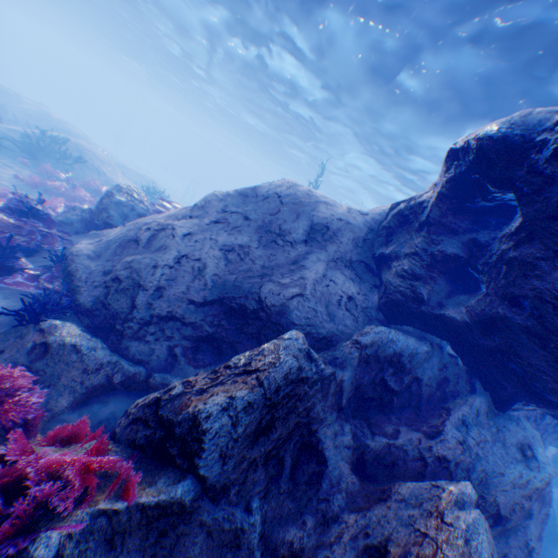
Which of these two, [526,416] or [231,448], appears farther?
[526,416]

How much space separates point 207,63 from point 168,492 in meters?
27.5

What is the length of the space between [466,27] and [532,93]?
2.96 metres

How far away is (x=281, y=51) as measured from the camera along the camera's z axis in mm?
14477

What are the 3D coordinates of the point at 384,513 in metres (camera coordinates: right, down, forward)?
(1.05, 2.34, 2.78)

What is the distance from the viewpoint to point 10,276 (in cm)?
511

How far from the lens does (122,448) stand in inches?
112

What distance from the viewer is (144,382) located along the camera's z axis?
4.39m

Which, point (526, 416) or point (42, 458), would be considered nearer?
point (42, 458)

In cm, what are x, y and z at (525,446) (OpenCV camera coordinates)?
(346, 236, 392)

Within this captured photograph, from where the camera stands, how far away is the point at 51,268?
234 inches

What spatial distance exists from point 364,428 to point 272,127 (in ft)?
97.0

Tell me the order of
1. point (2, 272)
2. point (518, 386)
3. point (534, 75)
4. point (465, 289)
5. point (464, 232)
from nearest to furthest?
point (518, 386)
point (464, 232)
point (465, 289)
point (2, 272)
point (534, 75)

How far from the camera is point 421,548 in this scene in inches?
95.1

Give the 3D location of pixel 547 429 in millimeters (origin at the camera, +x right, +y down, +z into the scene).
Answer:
(6270, 3506, 6504)

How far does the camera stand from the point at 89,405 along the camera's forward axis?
3.88 metres

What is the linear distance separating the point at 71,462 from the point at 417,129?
55.7ft

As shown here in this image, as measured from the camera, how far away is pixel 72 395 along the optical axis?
3787mm

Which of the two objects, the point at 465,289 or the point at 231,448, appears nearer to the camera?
the point at 231,448

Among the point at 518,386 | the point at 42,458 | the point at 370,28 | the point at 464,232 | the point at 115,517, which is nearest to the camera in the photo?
the point at 115,517

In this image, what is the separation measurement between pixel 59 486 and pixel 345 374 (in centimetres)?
304

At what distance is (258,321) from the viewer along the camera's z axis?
15.4ft

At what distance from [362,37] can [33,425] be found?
14249 millimetres
